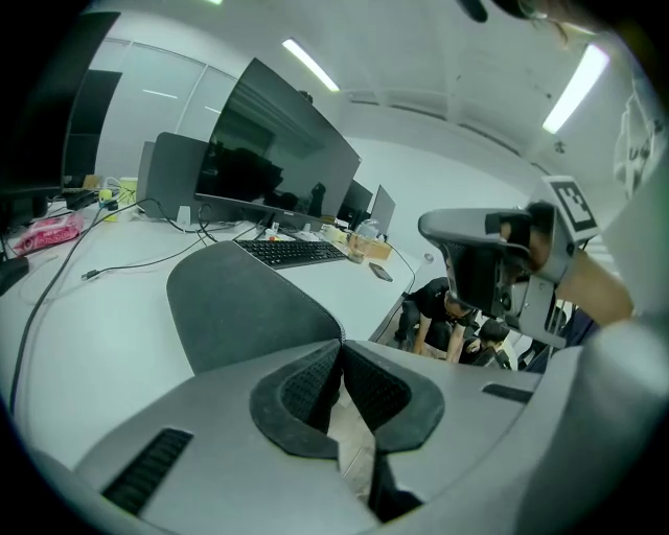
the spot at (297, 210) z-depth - 55.8 cm.
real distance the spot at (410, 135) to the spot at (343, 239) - 302.1 cm.
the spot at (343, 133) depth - 294.0 cm.
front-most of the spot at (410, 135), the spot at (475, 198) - The spot at (475, 198).
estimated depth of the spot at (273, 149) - 35.4 cm.
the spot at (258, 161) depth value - 34.4 cm.
